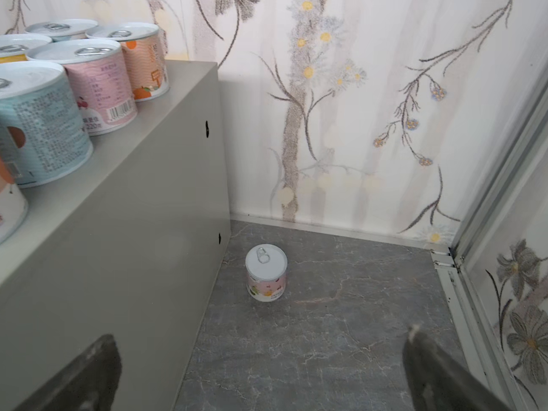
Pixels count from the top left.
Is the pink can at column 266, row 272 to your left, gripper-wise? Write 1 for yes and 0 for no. 0
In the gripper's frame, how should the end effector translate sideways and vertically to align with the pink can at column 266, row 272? right 0.014 meters and down 0.264 meters
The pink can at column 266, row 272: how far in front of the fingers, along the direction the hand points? approximately 0.325 meters
